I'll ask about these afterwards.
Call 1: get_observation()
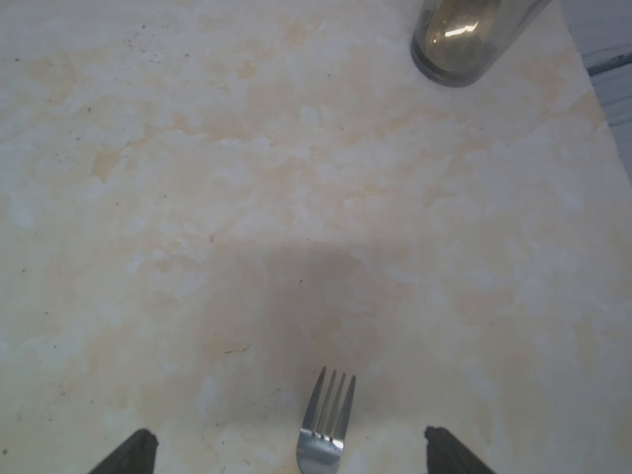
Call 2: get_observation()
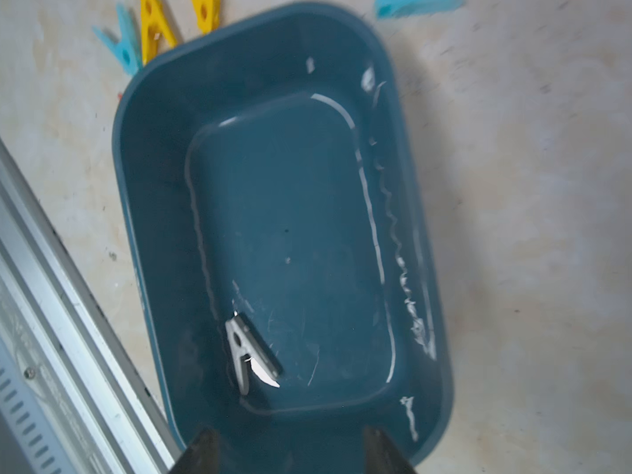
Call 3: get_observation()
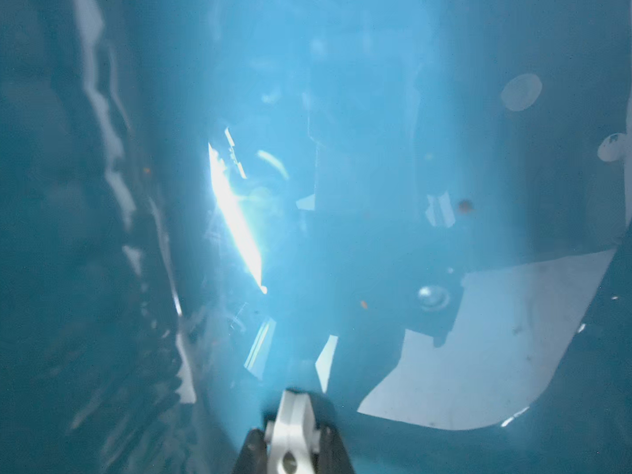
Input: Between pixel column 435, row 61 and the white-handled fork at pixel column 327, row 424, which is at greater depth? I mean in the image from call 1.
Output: Pixel column 435, row 61
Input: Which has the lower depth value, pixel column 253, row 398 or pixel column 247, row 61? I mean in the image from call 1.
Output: Pixel column 253, row 398
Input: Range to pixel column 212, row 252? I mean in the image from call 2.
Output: Roughly 229 millimeters
